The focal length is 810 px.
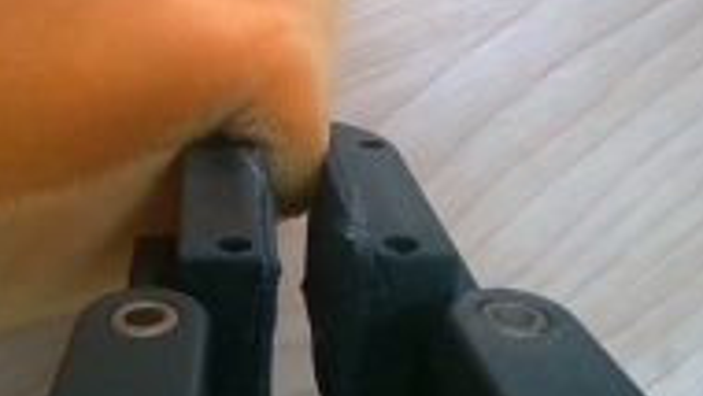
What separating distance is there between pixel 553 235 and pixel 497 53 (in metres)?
0.040

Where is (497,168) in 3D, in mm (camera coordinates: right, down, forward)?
(27, -6, 162)

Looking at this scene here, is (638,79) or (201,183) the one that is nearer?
(201,183)

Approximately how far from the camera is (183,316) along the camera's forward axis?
0.070 m

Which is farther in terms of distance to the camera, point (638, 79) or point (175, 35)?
point (638, 79)

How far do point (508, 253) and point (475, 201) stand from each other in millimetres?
11

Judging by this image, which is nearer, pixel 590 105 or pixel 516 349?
pixel 516 349

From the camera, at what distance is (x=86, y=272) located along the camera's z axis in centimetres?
10.4

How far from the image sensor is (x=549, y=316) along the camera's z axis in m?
0.076

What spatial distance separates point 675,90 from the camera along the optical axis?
0.173 m

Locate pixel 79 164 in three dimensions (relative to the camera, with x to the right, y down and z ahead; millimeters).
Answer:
(-32, -4, 92)

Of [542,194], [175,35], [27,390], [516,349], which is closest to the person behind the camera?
[516,349]

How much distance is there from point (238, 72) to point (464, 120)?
0.079 meters

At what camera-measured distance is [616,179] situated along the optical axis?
0.537ft

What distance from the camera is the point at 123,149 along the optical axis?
0.093m

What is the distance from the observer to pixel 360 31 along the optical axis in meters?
0.170

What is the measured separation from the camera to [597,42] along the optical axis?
0.175 m

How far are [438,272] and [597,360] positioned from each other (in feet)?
0.053

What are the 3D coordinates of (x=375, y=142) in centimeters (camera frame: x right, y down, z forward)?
(0.3, -0.7, 10.6)

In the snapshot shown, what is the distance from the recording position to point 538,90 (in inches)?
6.67

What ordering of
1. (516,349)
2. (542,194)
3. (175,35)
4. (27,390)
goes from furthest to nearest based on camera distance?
(542,194) > (27,390) > (175,35) > (516,349)

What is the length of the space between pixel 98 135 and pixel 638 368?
0.105m
